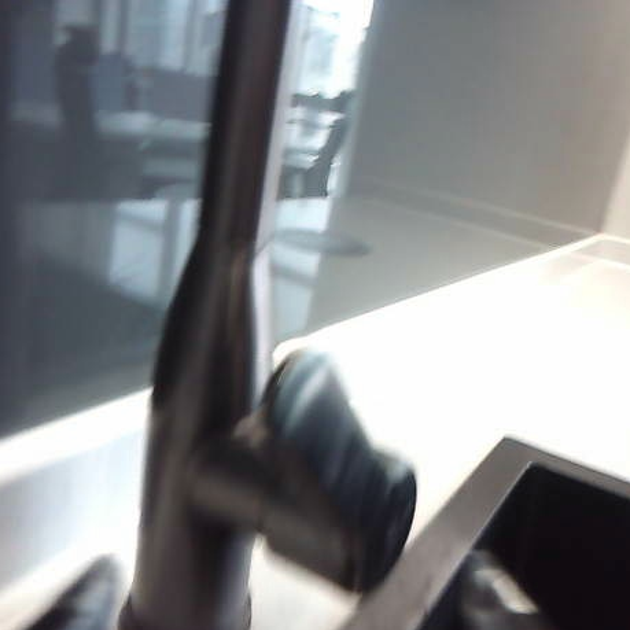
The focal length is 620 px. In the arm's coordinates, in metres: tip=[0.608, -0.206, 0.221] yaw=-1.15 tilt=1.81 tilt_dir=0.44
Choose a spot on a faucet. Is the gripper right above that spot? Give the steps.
Faucet: pixel (210, 345)
Going straight down, the gripper lands: below the image
Gap right in the image ~ -0.035 m
Gap up in the image ~ 0.100 m
Image right, in the arm's axes = (cos(yaw), sin(yaw)) = (cos(-1.15), sin(-1.15)) = (0.408, -0.913)
Image up, in the arm's axes = (-sin(yaw), cos(yaw)) = (0.913, 0.408)
Move = gap right * image right + gap up * image up = -0.035 * (0.408, -0.913) + 0.100 * (0.913, 0.408) = (0.077, 0.073) m
Goal = tip + move = (0.608, -0.206) + (0.077, 0.073) = (0.685, -0.133) m
Distance to move = sqrt(0.077**2 + 0.073**2) = 0.106 m
Lined up (within 0.02 m)? 0.106 >= 0.02, so no
